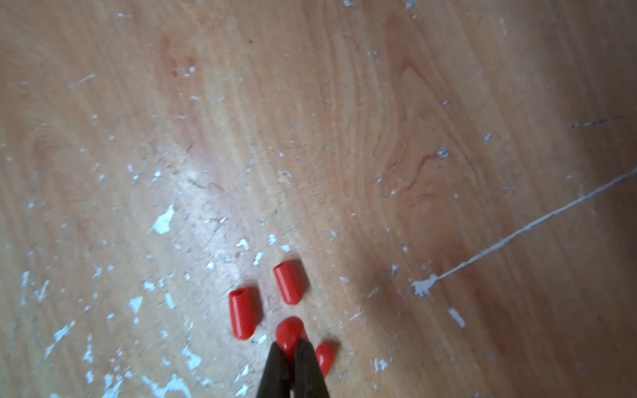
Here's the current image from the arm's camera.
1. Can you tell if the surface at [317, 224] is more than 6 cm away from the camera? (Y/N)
Y
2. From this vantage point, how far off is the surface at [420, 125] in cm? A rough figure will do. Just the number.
13
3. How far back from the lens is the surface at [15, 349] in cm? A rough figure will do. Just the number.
17
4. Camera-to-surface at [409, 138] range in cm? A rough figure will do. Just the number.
13
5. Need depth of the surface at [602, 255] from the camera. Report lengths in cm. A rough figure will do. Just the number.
12
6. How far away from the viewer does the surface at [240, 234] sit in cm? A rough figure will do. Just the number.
14
